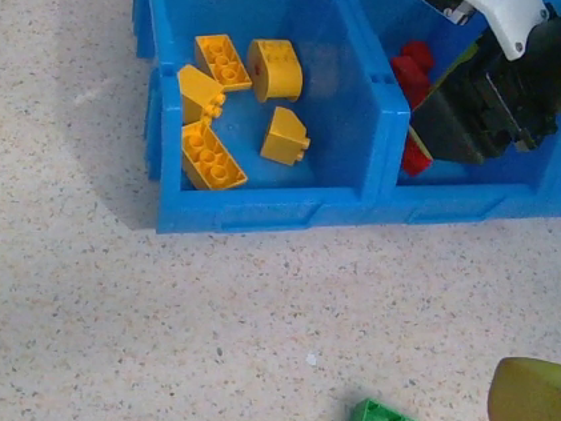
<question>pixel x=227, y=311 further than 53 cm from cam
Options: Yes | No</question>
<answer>No</answer>
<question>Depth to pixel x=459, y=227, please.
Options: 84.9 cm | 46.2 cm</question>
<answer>46.2 cm</answer>
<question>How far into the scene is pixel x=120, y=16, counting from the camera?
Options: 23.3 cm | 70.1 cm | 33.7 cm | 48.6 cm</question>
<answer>48.6 cm</answer>
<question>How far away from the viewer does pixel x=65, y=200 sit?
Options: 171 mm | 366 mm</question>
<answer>366 mm</answer>
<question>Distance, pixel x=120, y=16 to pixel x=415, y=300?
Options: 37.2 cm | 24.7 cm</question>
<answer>37.2 cm</answer>
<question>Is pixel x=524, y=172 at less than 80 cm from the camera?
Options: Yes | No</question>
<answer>Yes</answer>
